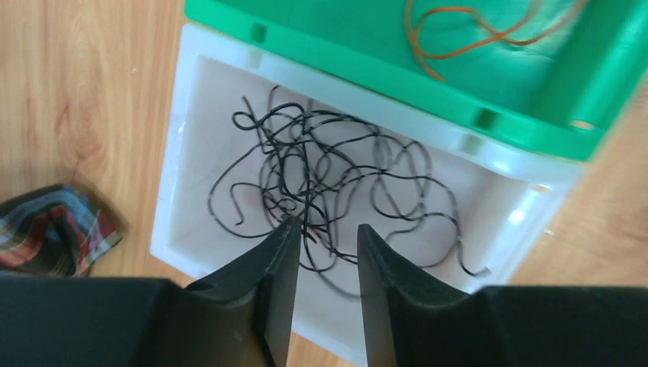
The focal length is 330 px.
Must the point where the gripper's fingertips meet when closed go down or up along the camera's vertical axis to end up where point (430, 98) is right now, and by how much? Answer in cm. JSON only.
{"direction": "up", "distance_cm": 4.9}

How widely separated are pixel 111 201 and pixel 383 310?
0.296 m

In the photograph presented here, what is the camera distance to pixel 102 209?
0.292 metres

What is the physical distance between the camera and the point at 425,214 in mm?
204

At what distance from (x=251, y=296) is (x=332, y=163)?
0.149m

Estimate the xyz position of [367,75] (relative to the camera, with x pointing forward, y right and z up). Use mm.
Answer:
(118, 13, 40)

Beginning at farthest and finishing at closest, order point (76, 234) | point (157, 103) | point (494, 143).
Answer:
point (76, 234) → point (157, 103) → point (494, 143)

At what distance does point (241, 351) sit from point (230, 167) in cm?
15.6

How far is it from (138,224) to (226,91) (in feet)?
0.611

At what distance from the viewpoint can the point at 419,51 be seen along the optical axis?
178 millimetres

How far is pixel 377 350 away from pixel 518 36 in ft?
0.540

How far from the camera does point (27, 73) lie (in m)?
0.272

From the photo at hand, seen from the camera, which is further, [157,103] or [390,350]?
[157,103]

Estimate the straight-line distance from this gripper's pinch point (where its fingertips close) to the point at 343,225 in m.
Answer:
0.073

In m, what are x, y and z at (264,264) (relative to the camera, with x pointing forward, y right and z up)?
(0.093, -0.018, -0.022)

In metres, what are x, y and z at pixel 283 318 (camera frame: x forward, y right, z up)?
(0.101, -0.014, -0.040)

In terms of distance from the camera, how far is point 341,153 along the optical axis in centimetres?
20.3

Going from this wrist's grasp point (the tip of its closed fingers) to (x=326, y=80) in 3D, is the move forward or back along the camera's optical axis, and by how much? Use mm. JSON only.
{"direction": "back", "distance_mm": 26}

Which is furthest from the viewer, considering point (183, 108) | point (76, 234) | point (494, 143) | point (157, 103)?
point (76, 234)

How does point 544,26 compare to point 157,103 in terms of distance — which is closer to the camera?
point 544,26

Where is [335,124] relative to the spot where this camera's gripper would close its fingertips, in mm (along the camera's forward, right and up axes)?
(48, 4, 56)

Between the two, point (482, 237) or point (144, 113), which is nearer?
point (482, 237)

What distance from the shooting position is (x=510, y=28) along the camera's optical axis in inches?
6.45

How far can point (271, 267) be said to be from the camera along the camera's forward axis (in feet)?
0.298

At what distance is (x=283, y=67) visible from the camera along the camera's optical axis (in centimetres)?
12.7

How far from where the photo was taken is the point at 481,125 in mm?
112

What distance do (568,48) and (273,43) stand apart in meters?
0.139
